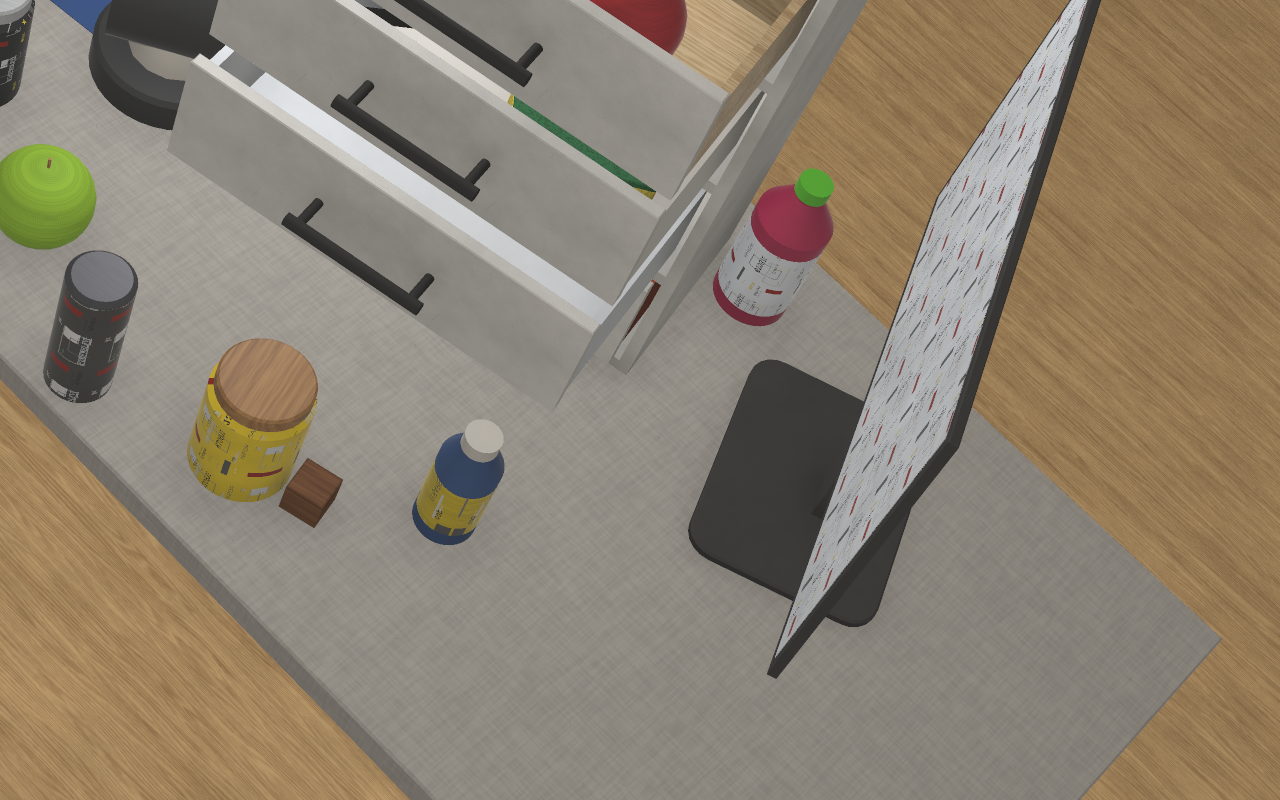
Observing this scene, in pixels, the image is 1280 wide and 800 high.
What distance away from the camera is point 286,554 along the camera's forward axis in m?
1.878

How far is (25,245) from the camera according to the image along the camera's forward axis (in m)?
1.929

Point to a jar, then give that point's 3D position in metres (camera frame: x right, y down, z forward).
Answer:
(253,420), at (-0.282, 0.015, 1.799)

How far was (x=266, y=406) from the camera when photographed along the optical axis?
1.807 m

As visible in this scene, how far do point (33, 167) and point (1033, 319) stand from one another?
182.4 cm

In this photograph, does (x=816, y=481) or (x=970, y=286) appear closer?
(x=970, y=286)

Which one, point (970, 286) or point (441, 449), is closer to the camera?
point (970, 286)

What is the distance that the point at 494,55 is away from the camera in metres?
1.632

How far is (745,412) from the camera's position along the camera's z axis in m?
2.083

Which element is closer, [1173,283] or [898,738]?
[898,738]

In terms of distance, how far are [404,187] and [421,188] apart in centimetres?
1.4

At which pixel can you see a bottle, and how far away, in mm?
(776, 250), 2069 mm

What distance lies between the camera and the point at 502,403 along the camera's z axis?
2020 millimetres

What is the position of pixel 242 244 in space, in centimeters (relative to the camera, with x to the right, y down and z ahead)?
(-32.6, -12.7, 202.4)

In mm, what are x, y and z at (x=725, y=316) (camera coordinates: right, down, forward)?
(74, -73, 2147)

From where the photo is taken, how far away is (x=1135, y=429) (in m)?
3.369

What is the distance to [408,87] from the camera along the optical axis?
173.3 cm

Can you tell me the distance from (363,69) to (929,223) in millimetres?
577

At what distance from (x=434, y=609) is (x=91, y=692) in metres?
0.903
